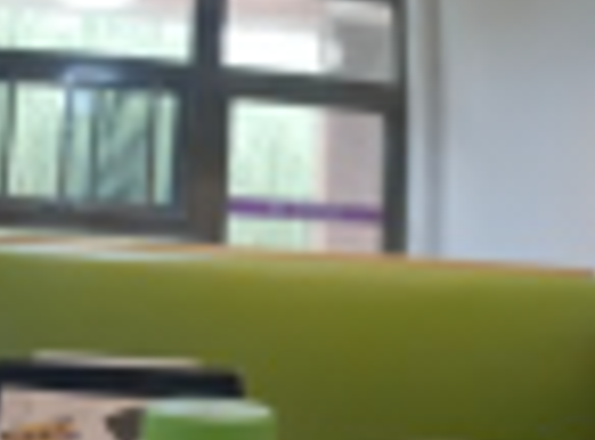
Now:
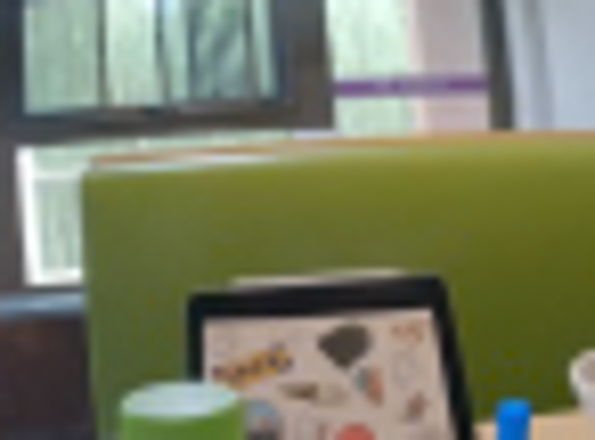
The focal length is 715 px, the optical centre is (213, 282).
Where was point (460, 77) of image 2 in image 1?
[357, 206]
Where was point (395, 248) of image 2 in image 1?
[236, 355]
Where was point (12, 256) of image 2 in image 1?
out of view
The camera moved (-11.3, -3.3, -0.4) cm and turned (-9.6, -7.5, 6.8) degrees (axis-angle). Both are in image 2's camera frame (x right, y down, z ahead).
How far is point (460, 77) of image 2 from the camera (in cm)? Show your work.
Same point in image 1: (357, 206)
Lens distortion: too large to triangulate
Estimated depth ≈ 283.3 cm
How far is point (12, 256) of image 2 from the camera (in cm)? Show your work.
Same point in image 1: out of view, so can't triangulate
Estimated depth ≈ 295.8 cm
